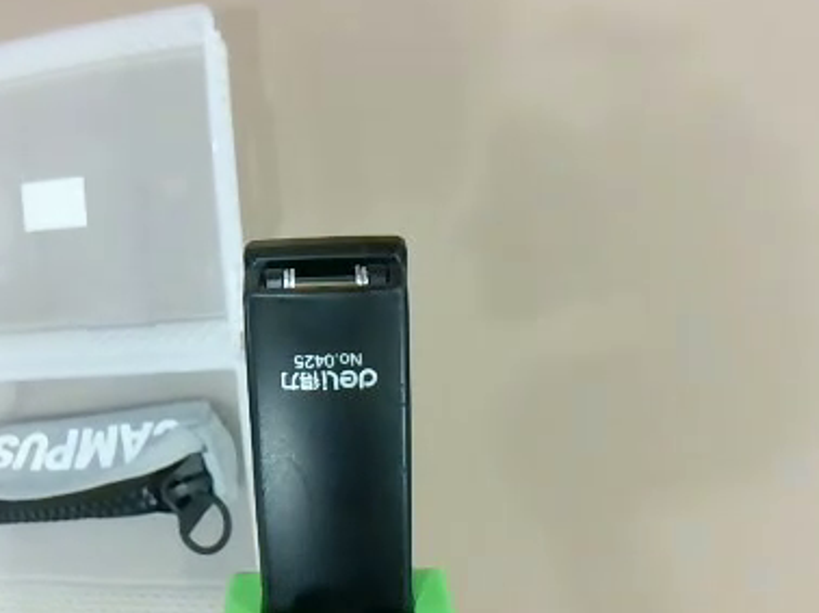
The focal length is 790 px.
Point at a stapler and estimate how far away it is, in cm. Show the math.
Position in the image: (330, 512)
Endpoints: (258, 528), (409, 523)
Size in the image = sqrt((409 - 258)^2 + (528 - 523)^2) = 151 px
Actual size ≈ 2.4 cm
Depth = focal length * actual size / size in the image = 790 * 2.4 / 151 = 12.6 cm
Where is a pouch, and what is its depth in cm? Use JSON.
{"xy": [79, 460], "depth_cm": 53.6}
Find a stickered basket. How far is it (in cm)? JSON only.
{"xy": [146, 165], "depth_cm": 51.6}
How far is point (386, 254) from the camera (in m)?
0.119
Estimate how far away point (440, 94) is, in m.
0.483
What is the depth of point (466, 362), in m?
0.532
